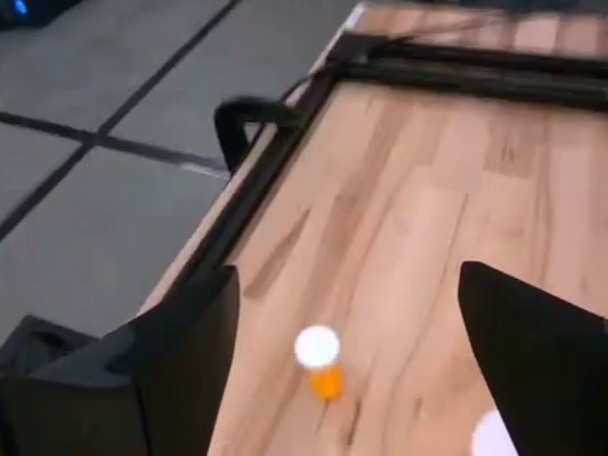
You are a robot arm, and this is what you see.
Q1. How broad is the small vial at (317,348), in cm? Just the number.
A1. 2.0

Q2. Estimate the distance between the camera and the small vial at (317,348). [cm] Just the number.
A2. 26.7

